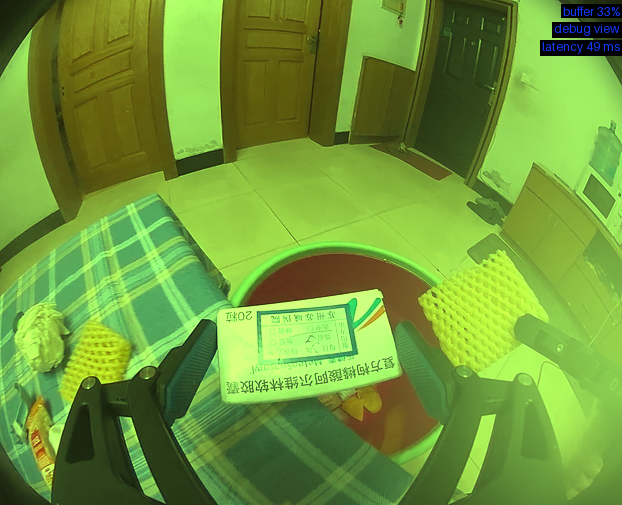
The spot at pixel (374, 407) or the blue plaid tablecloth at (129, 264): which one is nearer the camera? the blue plaid tablecloth at (129, 264)
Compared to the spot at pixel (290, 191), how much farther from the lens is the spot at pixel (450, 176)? 543 mm
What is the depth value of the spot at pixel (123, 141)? 1190 mm
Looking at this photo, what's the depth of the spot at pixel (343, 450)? 112 mm
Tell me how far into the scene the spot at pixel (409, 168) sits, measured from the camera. 1843 mm
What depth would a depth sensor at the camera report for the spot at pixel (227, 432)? 115 mm
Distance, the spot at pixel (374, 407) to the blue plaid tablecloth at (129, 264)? 396 mm
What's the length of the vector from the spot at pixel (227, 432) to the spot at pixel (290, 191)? 1337 mm
